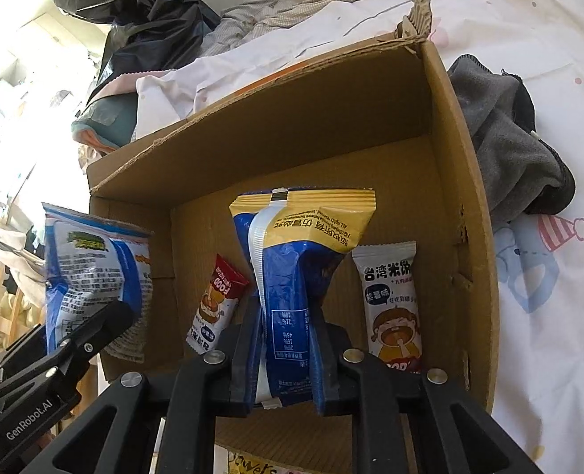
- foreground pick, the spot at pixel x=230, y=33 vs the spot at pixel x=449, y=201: the spot at pixel x=449, y=201
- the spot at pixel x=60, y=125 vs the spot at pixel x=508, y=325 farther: the spot at pixel x=60, y=125
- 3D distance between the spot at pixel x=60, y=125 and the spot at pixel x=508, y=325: 3.195 metres
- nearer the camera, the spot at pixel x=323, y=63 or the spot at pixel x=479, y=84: the spot at pixel x=323, y=63
